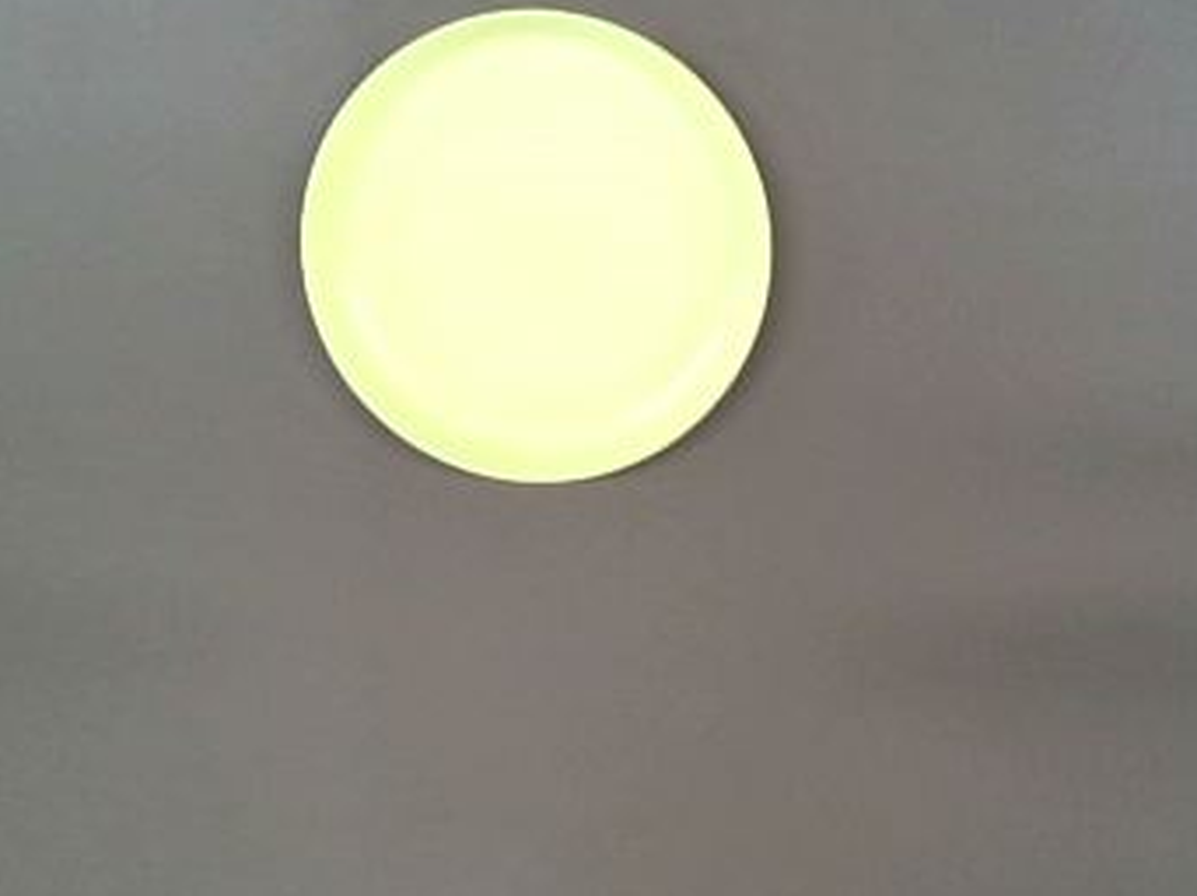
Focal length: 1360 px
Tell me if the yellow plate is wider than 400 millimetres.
no
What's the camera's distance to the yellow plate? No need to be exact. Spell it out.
five hundred forty-four millimetres
